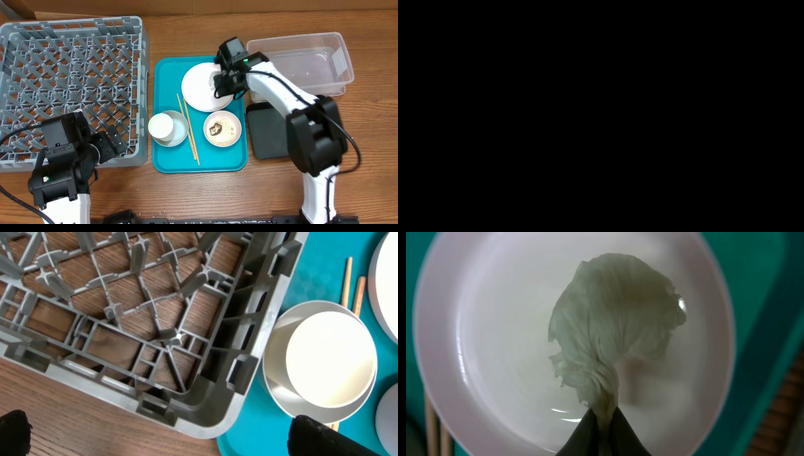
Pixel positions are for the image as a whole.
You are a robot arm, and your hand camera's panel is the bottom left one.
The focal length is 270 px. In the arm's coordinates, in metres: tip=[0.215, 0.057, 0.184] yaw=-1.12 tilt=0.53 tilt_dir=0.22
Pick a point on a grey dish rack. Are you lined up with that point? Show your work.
Grey dish rack: at (227, 386)
Where the gripper would land: (135, 373)
Gap right in the image ≈ 0.068 m
Gap up in the image ≈ -0.004 m
Image right, in the arm's axes = (cos(yaw), sin(yaw)) = (cos(-1.12), sin(-1.12)) = (0.436, -0.900)
Image up, in the arm's axes = (-sin(yaw), cos(yaw)) = (0.900, 0.436)
Move = gap right · image right + gap up · image up = 0.068 · (0.436, -0.900) + (-0.004) · (0.900, 0.436) = (0.026, -0.063) m
Target = tip + move = (0.215, 0.057) + (0.026, -0.063) = (0.241, -0.006) m
Distance to move = √(0.026² + (-0.063)²) = 0.068 m
Lined up (within 0.02 m)? 0.068 ≥ 0.02, so no
